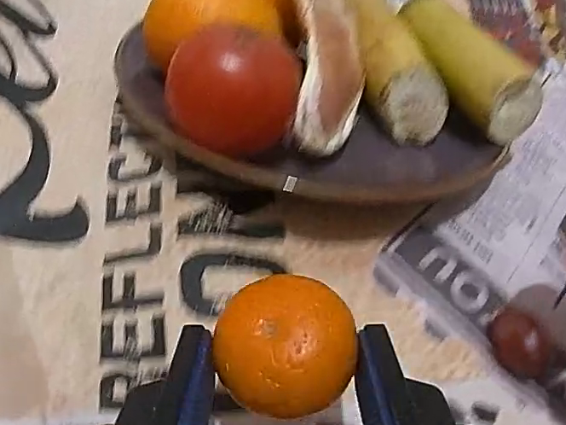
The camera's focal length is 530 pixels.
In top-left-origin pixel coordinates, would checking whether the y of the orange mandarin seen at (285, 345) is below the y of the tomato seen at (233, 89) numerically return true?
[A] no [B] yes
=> A
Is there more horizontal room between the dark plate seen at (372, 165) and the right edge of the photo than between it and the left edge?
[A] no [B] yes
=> A
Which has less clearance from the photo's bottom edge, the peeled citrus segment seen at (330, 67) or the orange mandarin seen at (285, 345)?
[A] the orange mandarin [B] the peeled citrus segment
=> A
